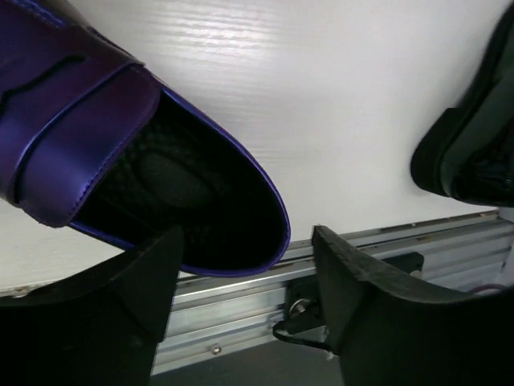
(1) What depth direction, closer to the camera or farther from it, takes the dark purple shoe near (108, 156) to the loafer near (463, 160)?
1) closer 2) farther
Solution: 2
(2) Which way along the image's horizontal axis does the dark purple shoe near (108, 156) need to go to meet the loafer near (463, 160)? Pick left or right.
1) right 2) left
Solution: 1
